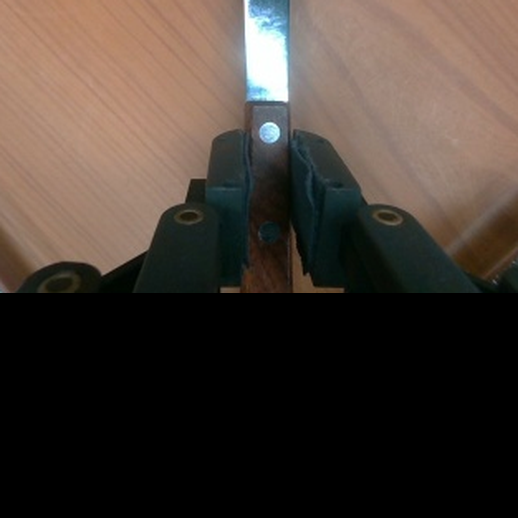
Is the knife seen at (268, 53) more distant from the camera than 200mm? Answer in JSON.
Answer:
{"estimate": false}
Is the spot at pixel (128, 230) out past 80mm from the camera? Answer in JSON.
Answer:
{"estimate": true}
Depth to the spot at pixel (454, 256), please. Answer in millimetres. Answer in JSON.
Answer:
{"estimate_mm": 122}
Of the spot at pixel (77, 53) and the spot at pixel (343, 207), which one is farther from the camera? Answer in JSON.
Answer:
{"estimate": "spot at pixel (77, 53)"}
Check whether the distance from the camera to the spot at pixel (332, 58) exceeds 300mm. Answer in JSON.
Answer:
{"estimate": false}
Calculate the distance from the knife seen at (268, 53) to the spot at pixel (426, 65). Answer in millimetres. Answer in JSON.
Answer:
{"estimate_mm": 66}
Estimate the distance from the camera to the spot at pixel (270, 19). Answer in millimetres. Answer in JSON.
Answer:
{"estimate_mm": 93}
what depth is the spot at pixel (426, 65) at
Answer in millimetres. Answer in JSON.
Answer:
{"estimate_mm": 128}
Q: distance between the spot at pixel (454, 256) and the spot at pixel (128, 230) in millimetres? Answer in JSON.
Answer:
{"estimate_mm": 110}
